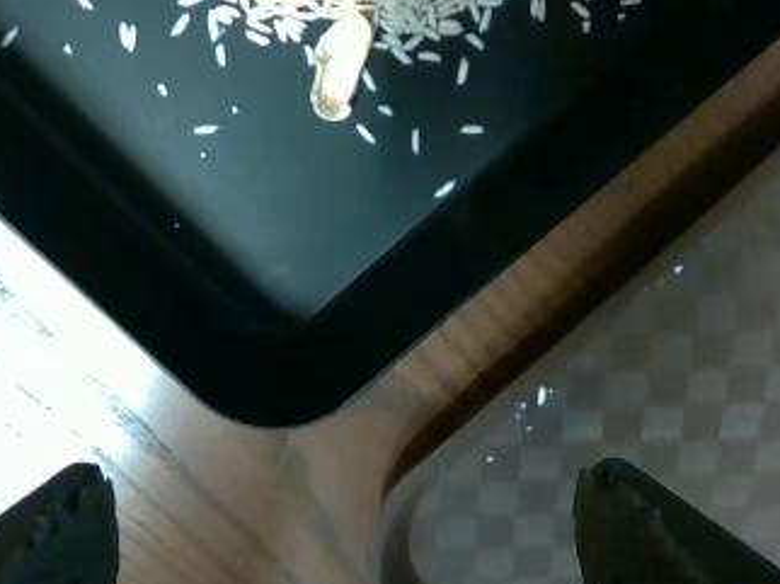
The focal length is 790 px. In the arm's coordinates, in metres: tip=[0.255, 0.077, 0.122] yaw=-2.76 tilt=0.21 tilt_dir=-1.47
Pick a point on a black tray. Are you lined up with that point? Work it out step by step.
Black tray: pixel (272, 255)
Where the gripper would land: (309, 228)
Gap right in the picture ≈ -0.010 m
Gap up in the picture ≈ -0.009 m
Picture right, in the arm's axes = (cos(yaw), sin(yaw)) = (cos(-2.76), sin(-2.76)) = (-0.928, -0.372)
Picture up, in the arm's axes = (-sin(yaw), cos(yaw)) = (0.372, -0.928)
Move = gap right * picture right + gap up * picture up = -0.010 * (-0.928, -0.372) + (-0.009) * (0.372, -0.928) = (0.006, 0.012) m
Goal = tip + move = (0.255, 0.077) + (0.006, 0.012) = (0.261, 0.089) m
Length of the move = sqrt(0.006^2 + 0.012^2) = 0.013 m
Lined up (within 0.02 m)? 0.013 < 0.02, so yes
